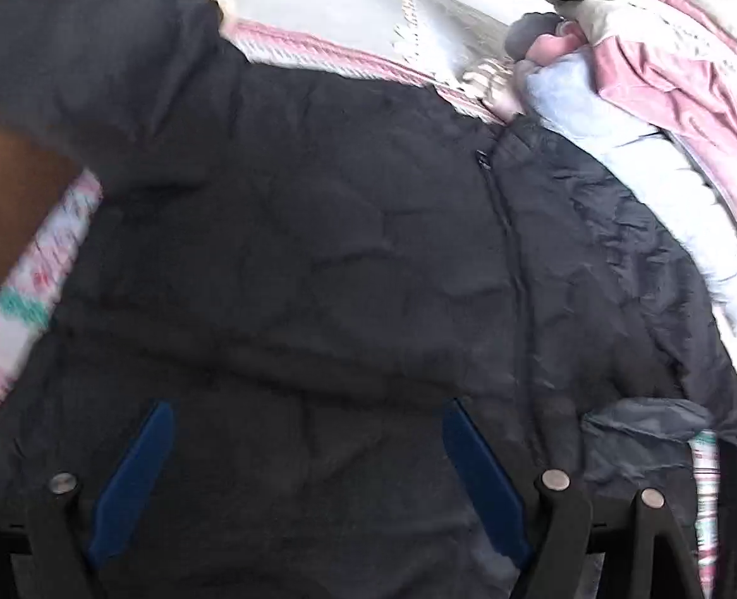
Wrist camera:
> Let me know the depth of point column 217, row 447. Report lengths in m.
0.142 meters, roughly.
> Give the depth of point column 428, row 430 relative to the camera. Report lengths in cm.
Close to 18.3 centimeters.
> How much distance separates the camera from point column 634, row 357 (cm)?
Estimated at 26.5 centimeters.
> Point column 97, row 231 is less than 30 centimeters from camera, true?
yes
